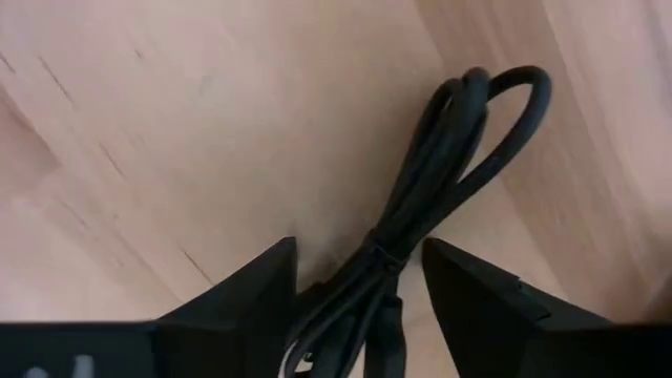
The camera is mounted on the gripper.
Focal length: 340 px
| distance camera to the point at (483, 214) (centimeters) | 9 |
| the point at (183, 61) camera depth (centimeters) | 8 |
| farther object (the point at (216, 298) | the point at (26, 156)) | point at (26, 156) |
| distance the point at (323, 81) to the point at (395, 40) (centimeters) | 2 |
